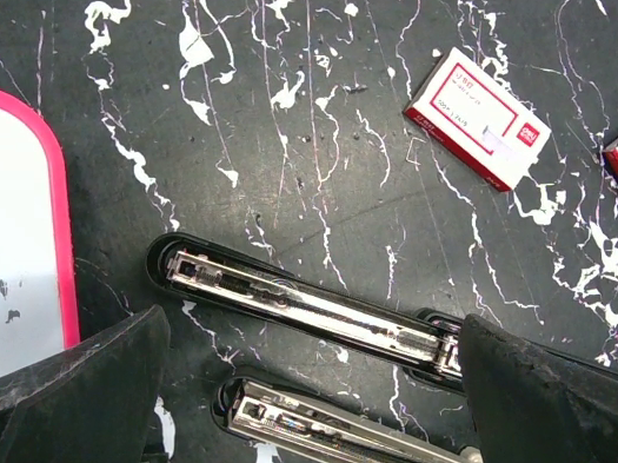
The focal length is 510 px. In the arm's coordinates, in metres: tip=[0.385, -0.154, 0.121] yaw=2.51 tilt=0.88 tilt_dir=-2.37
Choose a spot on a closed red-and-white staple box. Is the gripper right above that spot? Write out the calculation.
Closed red-and-white staple box: pixel (474, 118)
Going straight down, the gripper lands at: (275, 297)
Offset right in the image ~ 0.102 m
Offset up in the image ~ 0.088 m
Image right, in the arm's axes = (cos(yaw), sin(yaw)) = (cos(2.51), sin(2.51)) = (-0.807, 0.590)
Image up, in the arm's axes = (-sin(yaw), cos(yaw)) = (-0.590, -0.807)
Move = offset right * image right + offset up * image up = 0.102 * (-0.807, 0.590) + 0.088 * (-0.590, -0.807) = (-0.134, -0.011) m
Goal = tip + move = (0.385, -0.154) + (-0.134, -0.011) = (0.251, -0.165) m
Distance to move = sqrt((-0.134)**2 + (-0.011)**2) = 0.134 m
Lined up (within 0.02 m)? 0.134 >= 0.02, so no
